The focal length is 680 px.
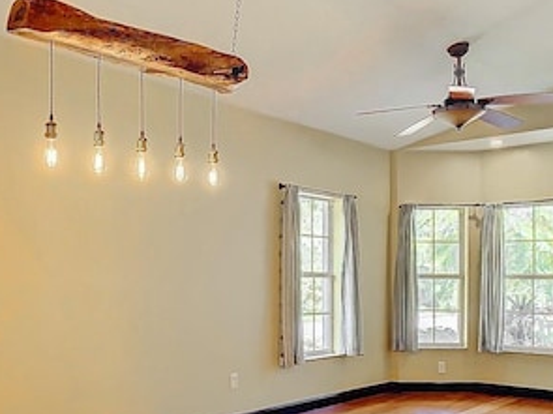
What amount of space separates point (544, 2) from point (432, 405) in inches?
158

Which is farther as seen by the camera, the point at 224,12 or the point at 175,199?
the point at 175,199

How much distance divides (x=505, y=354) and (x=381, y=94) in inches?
140

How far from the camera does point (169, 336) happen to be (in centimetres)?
525

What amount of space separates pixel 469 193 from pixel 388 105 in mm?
2051

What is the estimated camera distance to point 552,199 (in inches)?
313

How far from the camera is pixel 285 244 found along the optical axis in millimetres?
6399

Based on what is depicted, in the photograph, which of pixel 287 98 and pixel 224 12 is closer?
pixel 224 12

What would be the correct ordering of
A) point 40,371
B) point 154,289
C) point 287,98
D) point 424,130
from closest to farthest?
point 40,371
point 154,289
point 287,98
point 424,130

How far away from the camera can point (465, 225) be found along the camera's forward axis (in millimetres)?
8315

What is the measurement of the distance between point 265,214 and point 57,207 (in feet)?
7.49

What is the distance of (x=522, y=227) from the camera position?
8.21m

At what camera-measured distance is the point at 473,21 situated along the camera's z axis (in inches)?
214

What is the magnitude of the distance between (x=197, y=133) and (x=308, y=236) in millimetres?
2003

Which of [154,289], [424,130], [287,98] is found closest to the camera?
[154,289]

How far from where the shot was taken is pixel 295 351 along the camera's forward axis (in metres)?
6.41

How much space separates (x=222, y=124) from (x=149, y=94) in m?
0.86

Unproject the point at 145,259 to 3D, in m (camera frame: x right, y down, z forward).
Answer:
(-1.01, 0.40, 5.13)

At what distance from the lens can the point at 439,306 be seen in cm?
825

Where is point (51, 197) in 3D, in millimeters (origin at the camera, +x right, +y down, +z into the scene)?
(-1529, -66, 4488)

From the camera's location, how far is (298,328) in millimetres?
6460

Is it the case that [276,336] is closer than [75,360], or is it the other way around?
[75,360]

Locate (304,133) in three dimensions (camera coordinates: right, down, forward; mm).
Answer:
(250, -700, 6955)
